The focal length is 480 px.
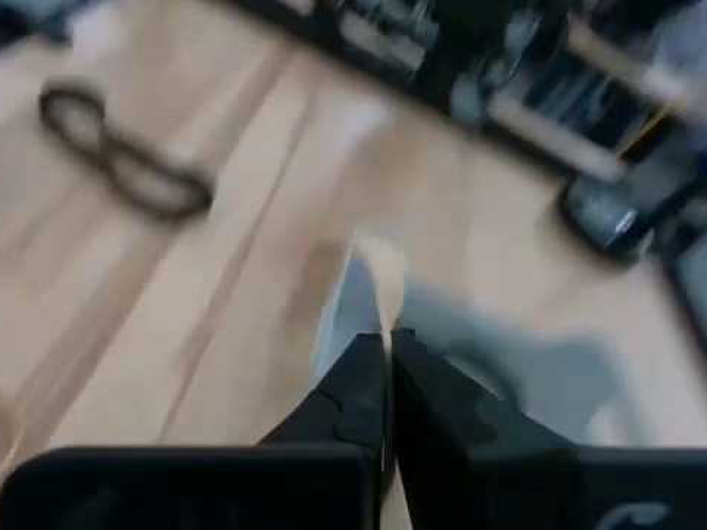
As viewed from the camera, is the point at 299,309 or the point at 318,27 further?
the point at 318,27

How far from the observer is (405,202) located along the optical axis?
1.517 ft

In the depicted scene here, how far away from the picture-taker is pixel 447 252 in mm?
441

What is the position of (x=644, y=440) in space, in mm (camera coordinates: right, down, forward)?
(241, 146, 400)

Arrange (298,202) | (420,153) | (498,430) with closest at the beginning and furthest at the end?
(498,430)
(298,202)
(420,153)

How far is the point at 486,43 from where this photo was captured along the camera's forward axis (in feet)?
1.835

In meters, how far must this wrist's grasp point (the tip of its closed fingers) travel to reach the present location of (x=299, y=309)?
0.215

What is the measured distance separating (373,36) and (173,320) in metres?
0.516

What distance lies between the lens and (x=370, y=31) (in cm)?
64.5

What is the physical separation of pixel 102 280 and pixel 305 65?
37.9 cm

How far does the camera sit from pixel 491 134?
24.95 inches

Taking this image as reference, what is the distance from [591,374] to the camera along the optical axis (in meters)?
0.303

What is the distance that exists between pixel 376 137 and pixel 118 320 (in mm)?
345

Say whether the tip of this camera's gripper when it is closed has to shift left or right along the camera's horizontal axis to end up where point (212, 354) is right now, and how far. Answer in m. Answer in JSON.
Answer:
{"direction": "left", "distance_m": 0.087}

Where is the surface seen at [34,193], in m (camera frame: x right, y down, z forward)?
(-0.195, -0.044, 0.282)

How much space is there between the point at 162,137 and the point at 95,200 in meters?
0.089

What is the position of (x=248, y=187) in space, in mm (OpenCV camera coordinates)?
(-83, -61, 372)

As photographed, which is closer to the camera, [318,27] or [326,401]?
[326,401]

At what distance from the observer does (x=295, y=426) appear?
63 millimetres

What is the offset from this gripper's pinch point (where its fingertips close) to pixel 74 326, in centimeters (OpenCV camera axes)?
(-15.3, 1.3, 13.4)

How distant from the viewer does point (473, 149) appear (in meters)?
0.607

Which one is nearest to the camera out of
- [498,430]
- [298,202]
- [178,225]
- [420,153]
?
[498,430]

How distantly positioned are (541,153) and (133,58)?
520 millimetres

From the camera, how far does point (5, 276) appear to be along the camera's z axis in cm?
24.3

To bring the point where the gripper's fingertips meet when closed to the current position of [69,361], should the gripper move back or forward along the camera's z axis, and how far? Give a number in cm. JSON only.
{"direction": "forward", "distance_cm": 12.2}

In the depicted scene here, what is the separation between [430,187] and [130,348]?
344 mm
